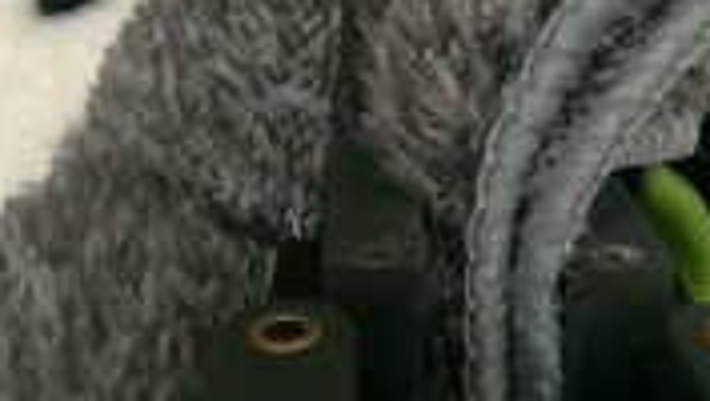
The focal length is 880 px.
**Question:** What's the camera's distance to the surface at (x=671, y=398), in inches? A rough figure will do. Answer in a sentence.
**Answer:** Seen from the camera, the surface at (x=671, y=398) lies at a depth of 3 inches.

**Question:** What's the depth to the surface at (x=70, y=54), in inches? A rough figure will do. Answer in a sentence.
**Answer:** The range from the camera to the surface at (x=70, y=54) is 6 inches.

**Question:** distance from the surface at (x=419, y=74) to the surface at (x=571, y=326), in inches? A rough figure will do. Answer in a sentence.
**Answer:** The vector from the surface at (x=419, y=74) to the surface at (x=571, y=326) has a length of 1 inch.

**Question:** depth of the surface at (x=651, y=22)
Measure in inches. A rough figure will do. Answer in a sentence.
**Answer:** From the lens, the surface at (x=651, y=22) is about 3 inches away.

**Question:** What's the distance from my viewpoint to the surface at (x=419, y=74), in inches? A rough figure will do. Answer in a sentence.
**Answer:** The scene depth at the surface at (x=419, y=74) is 3 inches.

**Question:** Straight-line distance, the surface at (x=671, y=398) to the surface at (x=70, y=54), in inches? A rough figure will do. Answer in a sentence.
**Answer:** The distance of the surface at (x=671, y=398) from the surface at (x=70, y=54) is about 5 inches.

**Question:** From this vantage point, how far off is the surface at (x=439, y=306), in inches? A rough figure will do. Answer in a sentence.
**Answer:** The camera is separated from the surface at (x=439, y=306) by 3 inches.

